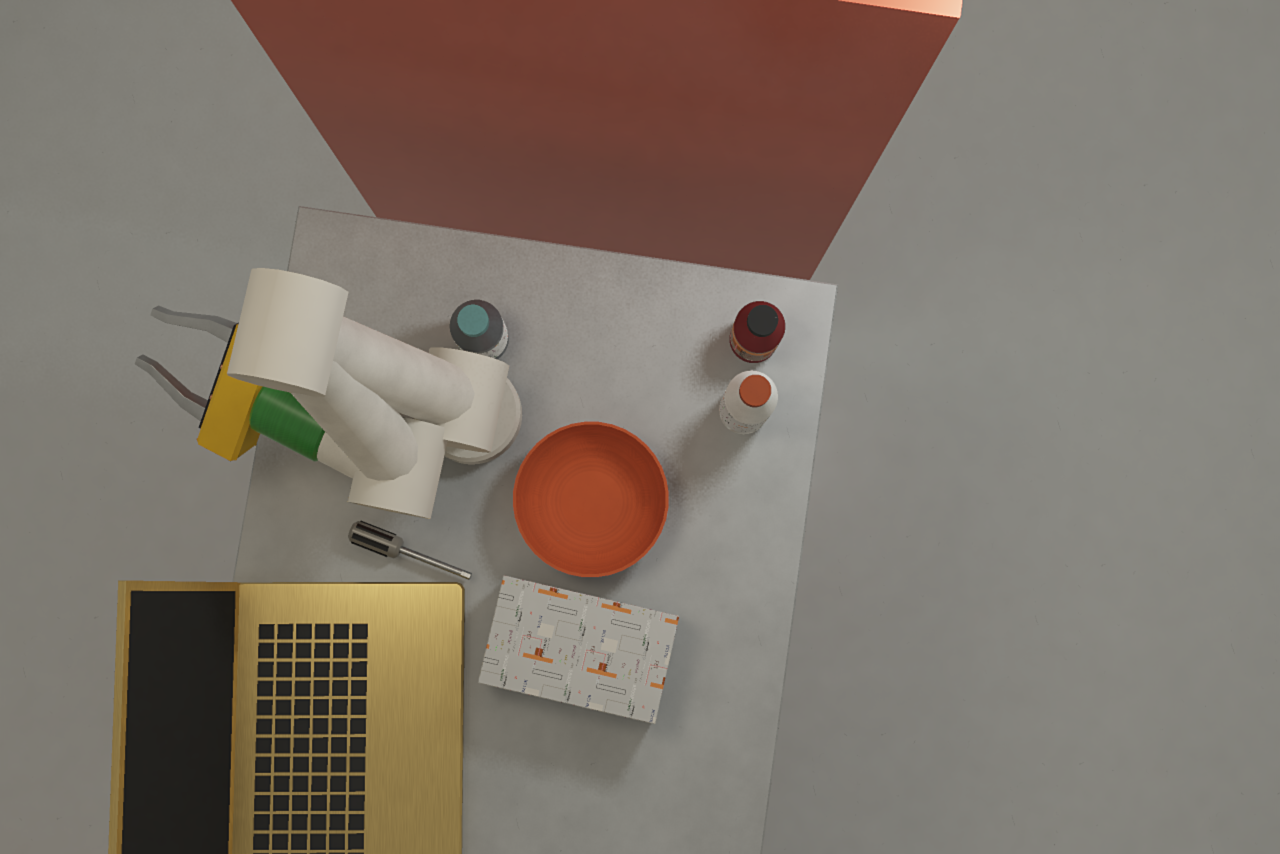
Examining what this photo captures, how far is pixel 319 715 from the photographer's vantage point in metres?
1.518

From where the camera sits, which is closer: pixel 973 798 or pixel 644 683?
pixel 644 683

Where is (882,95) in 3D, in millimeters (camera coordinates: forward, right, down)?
(1299, 210, -288)

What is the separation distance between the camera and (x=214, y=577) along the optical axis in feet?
8.072

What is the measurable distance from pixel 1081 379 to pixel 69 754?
1.774 m

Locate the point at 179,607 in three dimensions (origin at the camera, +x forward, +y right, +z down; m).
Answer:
(1.414, -0.435, 0.170)

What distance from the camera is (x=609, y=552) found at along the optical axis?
1.535 metres

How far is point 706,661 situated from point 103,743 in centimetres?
132.3

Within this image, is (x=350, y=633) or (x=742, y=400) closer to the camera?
(x=742, y=400)

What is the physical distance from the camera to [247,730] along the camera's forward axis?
1.516 m

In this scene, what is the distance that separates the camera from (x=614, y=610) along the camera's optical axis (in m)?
1.478

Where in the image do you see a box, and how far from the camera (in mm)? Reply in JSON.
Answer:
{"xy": [578, 649], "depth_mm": 1474}

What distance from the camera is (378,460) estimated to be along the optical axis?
52.71 inches

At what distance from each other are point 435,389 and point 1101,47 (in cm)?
168.0

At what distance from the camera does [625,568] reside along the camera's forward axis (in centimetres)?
150.1

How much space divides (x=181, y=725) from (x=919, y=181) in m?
1.609

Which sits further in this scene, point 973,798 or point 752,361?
point 973,798

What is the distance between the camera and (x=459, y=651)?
152.6cm
